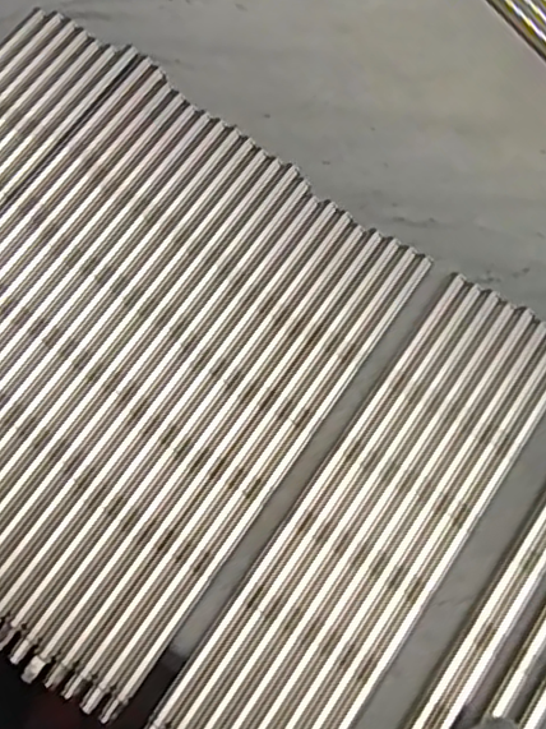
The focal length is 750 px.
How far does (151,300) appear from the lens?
31.3 cm

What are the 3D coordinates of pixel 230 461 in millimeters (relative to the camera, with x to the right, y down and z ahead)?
(-17, 39, 295)

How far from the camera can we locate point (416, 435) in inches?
12.11

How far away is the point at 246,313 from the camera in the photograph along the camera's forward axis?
31.6cm

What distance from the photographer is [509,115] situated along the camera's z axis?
0.367m

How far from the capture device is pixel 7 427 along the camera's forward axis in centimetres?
29.0

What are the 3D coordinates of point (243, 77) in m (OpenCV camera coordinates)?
(-0.015, -0.136, 0.359)

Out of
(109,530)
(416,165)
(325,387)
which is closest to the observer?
(109,530)

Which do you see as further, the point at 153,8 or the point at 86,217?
the point at 153,8

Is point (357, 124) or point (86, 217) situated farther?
point (357, 124)

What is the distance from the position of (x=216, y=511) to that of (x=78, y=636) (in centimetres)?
6.9

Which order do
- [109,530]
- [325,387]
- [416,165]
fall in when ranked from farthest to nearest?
[416,165] > [325,387] > [109,530]

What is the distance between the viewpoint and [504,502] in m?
0.305

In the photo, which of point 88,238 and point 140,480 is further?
point 88,238

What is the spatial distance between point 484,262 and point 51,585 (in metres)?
0.226

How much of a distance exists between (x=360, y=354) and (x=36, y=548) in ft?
0.499

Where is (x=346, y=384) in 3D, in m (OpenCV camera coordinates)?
(0.030, 0.009, 0.313)

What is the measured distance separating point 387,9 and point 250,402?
21.5cm

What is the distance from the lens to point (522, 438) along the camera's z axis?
313 millimetres

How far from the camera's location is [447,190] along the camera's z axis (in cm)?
34.8

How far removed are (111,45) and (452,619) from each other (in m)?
0.293

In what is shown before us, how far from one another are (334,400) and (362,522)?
50mm

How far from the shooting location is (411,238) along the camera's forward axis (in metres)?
0.339
